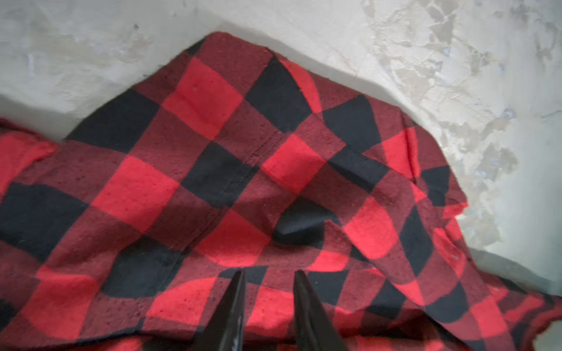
Input: Where does the checked cloth at (x=212, y=151) sit laterally compared with the fingertips? Answer in inches. Tell me briefly.
Output: 1.5 in to the left, roughly.
Input: What is the remaining forward travel for the fingers to reach the checked cloth at (x=212, y=151)? Answer in inches. Answer in a sentence.
Output: I'd say 2.7 in.
Input: In the tool frame, where vertically is the checked cloth at (x=212, y=151) compared with the gripper's line of pointing? Answer in inches. Tell me briefly.
Output: Around 1.4 in up, I think.
